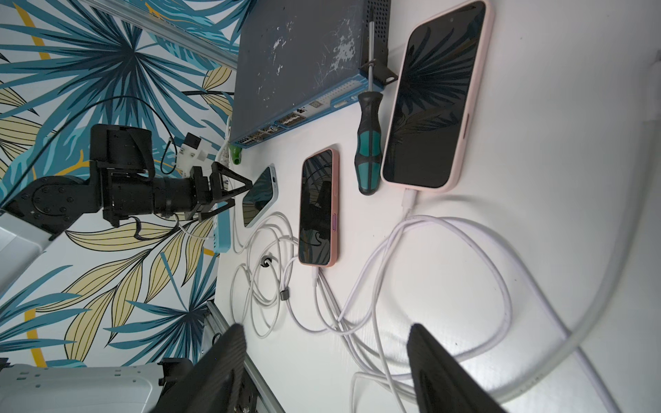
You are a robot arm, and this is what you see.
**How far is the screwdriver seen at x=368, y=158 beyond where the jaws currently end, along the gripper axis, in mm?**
174 millimetres

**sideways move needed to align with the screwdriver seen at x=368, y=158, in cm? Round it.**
4 centimetres to the right

